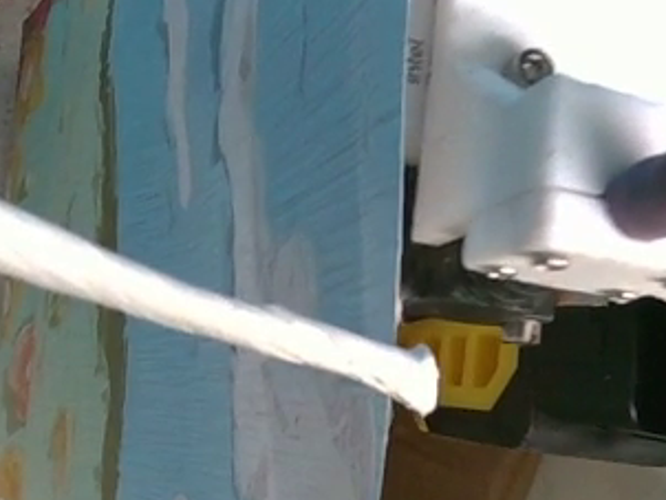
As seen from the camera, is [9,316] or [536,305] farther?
[9,316]

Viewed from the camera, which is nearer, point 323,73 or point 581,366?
point 323,73

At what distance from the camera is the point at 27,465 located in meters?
0.244

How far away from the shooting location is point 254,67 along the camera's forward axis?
0.120 meters

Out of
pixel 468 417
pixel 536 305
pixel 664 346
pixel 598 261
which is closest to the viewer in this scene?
pixel 598 261

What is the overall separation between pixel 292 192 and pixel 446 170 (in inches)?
0.78

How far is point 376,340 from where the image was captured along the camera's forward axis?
0.289 ft

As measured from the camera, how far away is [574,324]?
5.79 inches

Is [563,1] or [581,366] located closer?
[563,1]

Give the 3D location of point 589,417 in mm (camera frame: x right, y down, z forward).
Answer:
(44, 29, 145)

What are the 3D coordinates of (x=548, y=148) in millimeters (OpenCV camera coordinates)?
(23, -11, 93)

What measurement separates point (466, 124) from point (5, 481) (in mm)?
227

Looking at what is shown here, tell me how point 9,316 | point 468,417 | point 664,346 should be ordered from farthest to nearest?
point 9,316 → point 468,417 → point 664,346

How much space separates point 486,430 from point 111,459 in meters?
0.077

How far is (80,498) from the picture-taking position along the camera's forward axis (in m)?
0.194

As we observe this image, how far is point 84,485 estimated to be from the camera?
0.628ft

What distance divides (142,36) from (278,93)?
0.070 meters

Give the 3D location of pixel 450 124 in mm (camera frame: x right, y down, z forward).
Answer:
(13, -14, 98)

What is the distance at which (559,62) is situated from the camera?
0.329 ft

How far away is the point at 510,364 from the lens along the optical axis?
158mm

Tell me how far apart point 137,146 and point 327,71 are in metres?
0.076

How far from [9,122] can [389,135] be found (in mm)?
297

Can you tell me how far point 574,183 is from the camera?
0.093 metres
